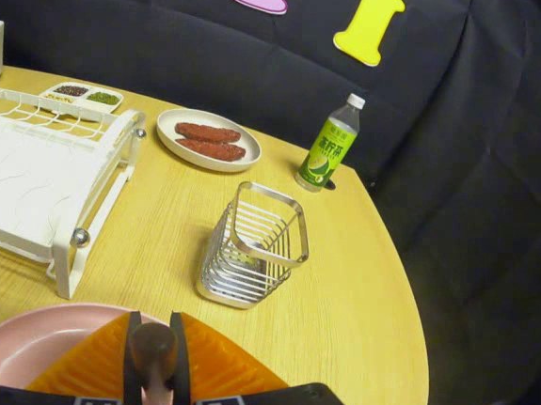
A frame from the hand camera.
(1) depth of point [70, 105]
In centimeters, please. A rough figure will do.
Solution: 33cm
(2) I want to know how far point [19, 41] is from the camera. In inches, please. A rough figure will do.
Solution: 18in
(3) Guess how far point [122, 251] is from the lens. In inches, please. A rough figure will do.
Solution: 11in
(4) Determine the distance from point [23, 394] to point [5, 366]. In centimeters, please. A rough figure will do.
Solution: 16cm
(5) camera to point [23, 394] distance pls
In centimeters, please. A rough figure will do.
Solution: 5cm
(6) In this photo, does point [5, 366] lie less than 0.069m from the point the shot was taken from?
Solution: no
